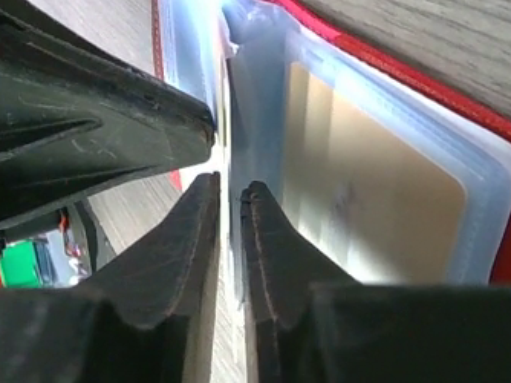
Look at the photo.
Q: Cutting the print down the middle and keeping only the right piece, would you still have most of the tan card located at (364, 196)?
(a) no
(b) yes
A: b
Q: If the goal is to get the card holder located at (375, 153) farther from the photo's vertical midline, should I tap its left or right side?
(a) left
(b) right
A: a
Q: Would the tan card located at (364, 196) survive a crop that discards the right half of the image?
(a) no
(b) yes
A: a
